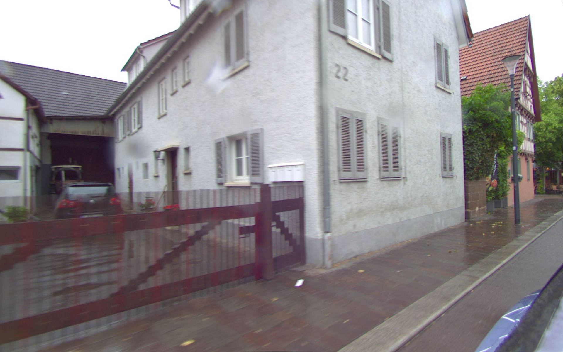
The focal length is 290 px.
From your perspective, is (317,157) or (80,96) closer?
(317,157)

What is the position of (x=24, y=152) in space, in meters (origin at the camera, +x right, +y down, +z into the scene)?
(-10.22, -0.79, 11.73)

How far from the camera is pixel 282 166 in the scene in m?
5.31

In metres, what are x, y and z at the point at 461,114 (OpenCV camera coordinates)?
(5.88, -1.78, 9.29)

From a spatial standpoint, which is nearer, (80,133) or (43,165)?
(80,133)

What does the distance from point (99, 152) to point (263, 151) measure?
740 inches

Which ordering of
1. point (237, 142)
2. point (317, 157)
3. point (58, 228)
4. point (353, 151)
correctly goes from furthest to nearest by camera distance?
point (58, 228), point (237, 142), point (353, 151), point (317, 157)

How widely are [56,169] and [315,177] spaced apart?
18.7 metres

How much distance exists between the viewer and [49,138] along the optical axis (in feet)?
61.1

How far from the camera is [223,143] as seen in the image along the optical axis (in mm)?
7107

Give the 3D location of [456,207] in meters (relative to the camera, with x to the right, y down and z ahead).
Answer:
(5.37, 1.01, 8.77)

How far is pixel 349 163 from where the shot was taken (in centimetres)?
525

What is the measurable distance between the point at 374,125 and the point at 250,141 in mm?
2564

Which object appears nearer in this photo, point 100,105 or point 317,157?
point 317,157

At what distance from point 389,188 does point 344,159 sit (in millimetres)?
1614

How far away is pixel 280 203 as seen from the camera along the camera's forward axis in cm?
452

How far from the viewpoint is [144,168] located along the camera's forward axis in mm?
12944

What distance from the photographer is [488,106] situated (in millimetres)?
9662

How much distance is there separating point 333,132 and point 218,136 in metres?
3.48

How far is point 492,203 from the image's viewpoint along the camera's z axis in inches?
471

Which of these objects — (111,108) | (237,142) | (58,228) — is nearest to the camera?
(237,142)

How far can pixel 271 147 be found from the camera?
5.70 metres

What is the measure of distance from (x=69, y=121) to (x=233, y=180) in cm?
1449
